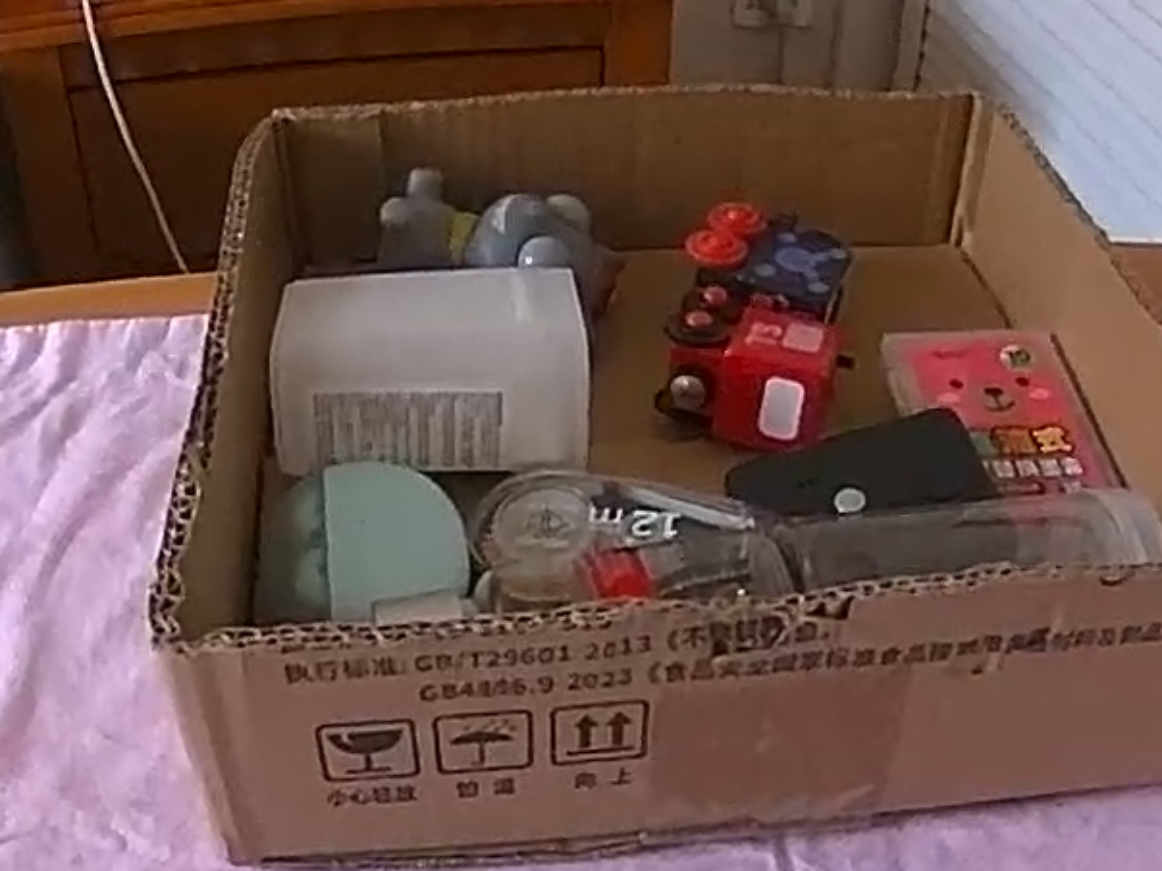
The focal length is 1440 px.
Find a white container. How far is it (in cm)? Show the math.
Location: (428, 390)
Edges: (269, 378), (589, 368)
Apparent size = √((589 − 269)² + (378 − 368)²) = 320 px
Physical size ≈ 8.2 cm
Distance from the camera = focal length × physical size ÷ apparent size = 1440 × 8.2 ÷ 320 = 36.9 cm
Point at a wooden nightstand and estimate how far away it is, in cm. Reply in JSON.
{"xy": [342, 33], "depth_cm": 90.6}
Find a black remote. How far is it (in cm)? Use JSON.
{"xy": [862, 461], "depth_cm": 37.1}
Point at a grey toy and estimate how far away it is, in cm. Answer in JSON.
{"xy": [505, 245], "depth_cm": 42.0}
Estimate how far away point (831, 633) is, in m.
0.277
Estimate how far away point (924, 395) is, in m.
0.390
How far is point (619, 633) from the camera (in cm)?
27.5
